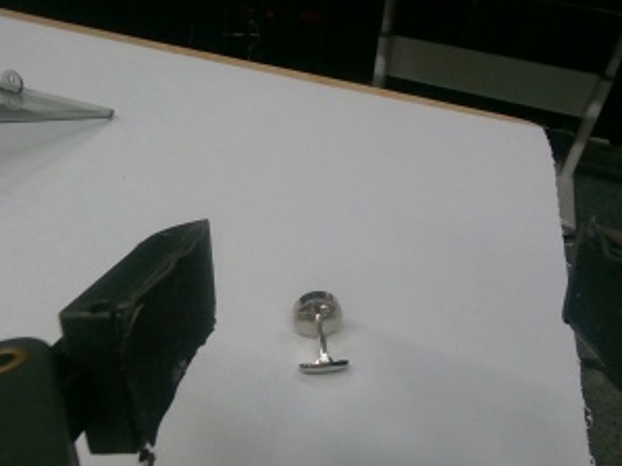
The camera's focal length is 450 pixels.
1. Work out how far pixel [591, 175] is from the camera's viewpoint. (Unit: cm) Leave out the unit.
159.4
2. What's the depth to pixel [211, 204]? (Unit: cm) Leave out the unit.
24.1
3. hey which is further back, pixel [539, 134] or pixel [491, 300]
pixel [539, 134]
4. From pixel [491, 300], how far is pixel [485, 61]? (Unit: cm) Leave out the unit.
143.1
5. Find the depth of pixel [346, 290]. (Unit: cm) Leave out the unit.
19.4
